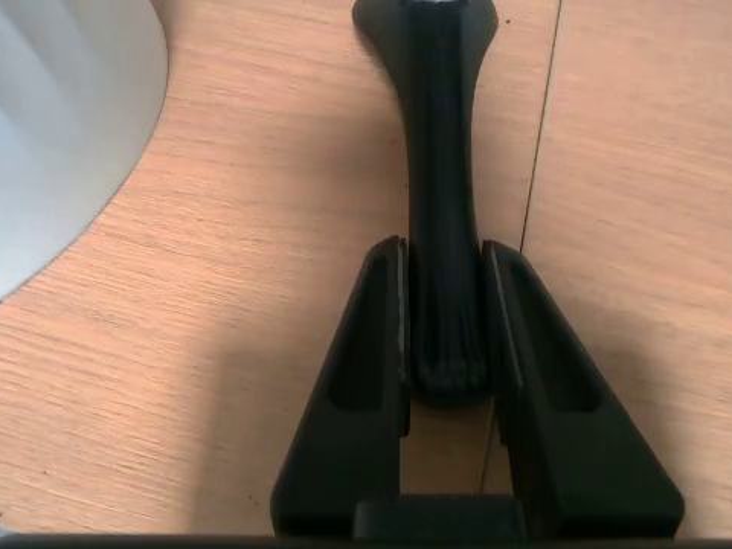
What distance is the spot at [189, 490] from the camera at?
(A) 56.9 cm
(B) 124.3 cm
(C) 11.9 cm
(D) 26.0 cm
(C) 11.9 cm
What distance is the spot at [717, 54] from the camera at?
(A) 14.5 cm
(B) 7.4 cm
(A) 14.5 cm
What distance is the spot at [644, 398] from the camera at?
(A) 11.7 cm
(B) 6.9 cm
(A) 11.7 cm
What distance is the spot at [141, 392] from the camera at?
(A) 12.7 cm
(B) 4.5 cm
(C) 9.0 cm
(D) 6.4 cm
(A) 12.7 cm
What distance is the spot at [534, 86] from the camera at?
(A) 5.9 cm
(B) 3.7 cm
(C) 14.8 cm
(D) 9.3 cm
(C) 14.8 cm
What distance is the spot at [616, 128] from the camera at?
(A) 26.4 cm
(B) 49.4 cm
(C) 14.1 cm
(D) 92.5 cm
(C) 14.1 cm
